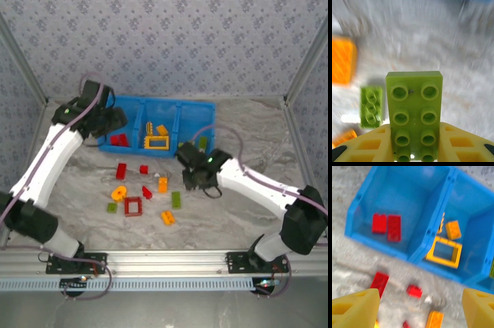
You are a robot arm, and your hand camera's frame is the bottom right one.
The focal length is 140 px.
which one is more distant the blue bin at 358,201 or the orange brick at 453,229 Answer: orange brick
Could you tell me the width of the orange brick at 453,229? Answer in m. Number only. Answer: 0.040
What is the distance between the orange brick at 453,229 and the blue bin at 358,201, measured point to point? Answer in m. Number only. Answer: 0.262
